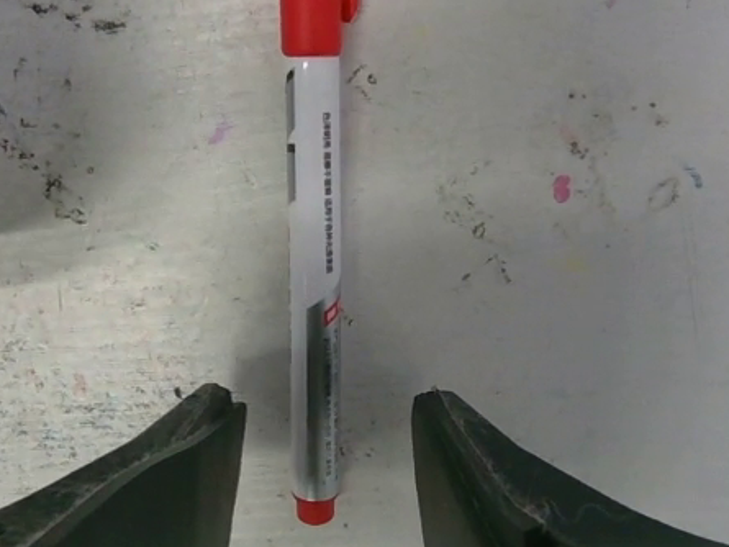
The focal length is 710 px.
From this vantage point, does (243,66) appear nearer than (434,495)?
No

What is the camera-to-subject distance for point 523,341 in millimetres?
154

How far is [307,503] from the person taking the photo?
0.513 feet

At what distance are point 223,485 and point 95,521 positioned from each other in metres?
0.046

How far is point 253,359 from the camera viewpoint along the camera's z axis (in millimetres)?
155

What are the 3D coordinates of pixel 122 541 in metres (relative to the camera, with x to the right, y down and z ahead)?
(-0.025, 0.027, 0.070)

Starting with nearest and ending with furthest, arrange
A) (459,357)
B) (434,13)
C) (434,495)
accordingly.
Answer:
(434,495), (434,13), (459,357)

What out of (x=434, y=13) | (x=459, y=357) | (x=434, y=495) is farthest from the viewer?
(x=459, y=357)

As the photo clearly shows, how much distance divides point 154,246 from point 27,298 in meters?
0.031

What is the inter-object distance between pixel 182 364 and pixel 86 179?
0.044 m

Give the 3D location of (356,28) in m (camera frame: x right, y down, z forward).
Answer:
(-0.002, -0.046, 0.135)

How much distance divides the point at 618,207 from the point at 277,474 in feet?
0.312

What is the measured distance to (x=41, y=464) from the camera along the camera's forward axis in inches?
6.42

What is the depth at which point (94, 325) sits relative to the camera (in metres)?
0.153

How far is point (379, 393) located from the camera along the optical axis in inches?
6.21

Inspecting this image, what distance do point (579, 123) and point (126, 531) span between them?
0.110m

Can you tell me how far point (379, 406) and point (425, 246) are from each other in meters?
0.038

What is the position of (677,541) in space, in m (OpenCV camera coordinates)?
(0.033, 0.028, 0.075)

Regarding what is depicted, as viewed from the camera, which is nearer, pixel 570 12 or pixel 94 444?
pixel 570 12

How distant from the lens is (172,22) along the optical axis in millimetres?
135

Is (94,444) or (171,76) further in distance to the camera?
(94,444)

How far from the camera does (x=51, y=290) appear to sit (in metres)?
0.150

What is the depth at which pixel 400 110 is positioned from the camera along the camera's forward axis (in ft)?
0.459
